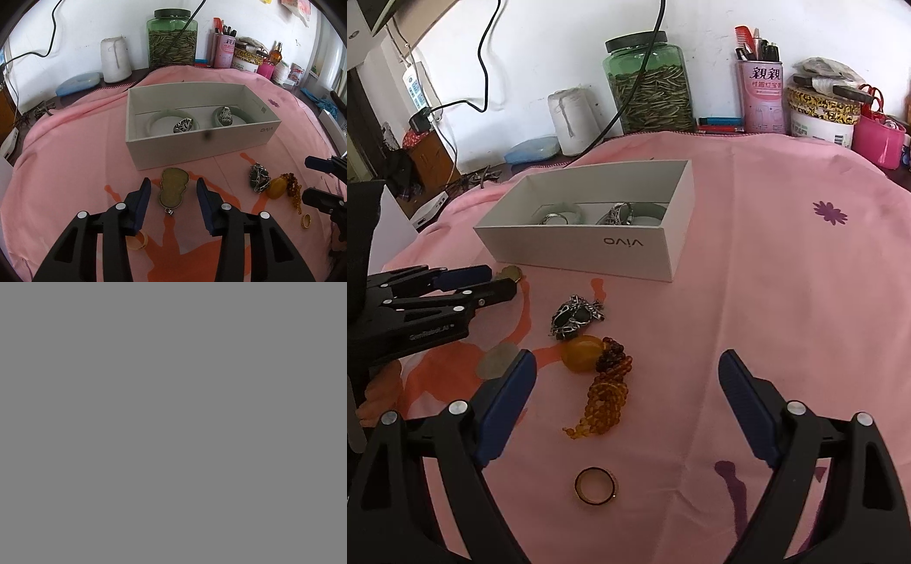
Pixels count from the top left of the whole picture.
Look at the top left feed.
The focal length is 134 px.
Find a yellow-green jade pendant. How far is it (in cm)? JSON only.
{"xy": [174, 189], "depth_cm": 12.4}
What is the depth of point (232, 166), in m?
0.14
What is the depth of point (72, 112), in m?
0.18
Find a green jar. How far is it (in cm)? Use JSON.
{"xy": [172, 37], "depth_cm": 21.5}
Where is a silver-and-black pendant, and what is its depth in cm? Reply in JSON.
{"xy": [259, 178], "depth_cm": 12.1}
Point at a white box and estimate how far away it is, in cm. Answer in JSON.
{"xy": [217, 150], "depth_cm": 13.9}
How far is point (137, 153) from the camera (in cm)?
11.3
